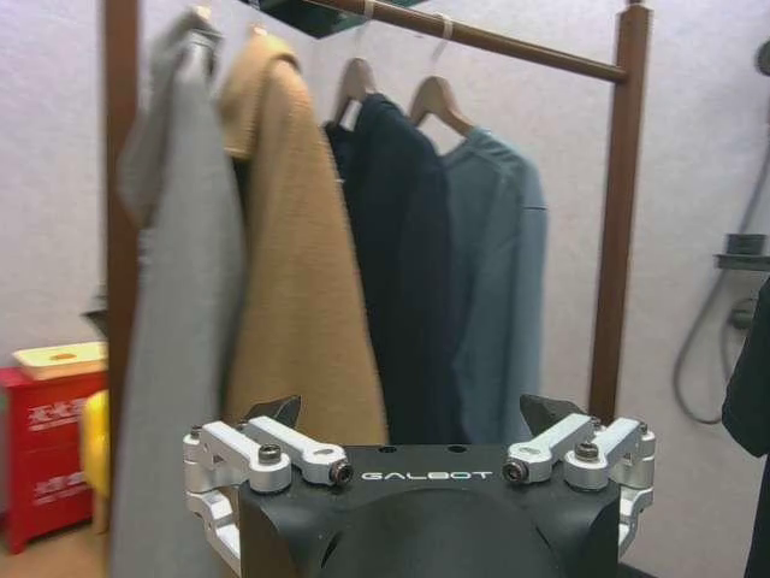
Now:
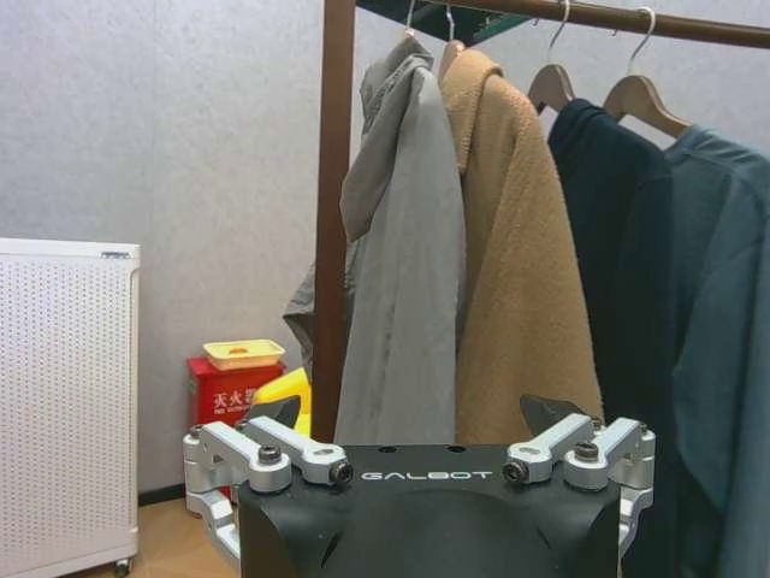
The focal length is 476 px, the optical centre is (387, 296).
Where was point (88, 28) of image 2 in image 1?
out of view
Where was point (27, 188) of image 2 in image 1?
out of view
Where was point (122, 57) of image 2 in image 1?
out of view
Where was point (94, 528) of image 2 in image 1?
out of view
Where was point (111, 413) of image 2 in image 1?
out of view
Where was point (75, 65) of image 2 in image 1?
out of view
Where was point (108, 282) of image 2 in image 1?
out of view
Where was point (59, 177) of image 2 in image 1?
out of view
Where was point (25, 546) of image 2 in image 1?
out of view
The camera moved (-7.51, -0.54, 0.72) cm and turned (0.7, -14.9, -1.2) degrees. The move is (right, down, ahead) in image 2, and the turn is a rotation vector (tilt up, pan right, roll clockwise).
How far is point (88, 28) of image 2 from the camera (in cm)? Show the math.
Same point in image 1: out of view, so can't triangulate
Estimated depth ~ 122.4 cm
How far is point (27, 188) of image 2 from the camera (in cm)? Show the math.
Same point in image 1: out of view, so can't triangulate
Estimated depth ~ 120.4 cm
